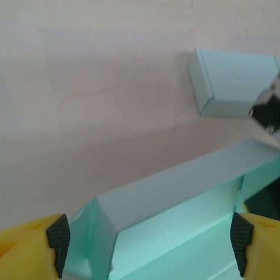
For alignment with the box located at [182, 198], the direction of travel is right.
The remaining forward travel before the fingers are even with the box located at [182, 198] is 4.8 cm.
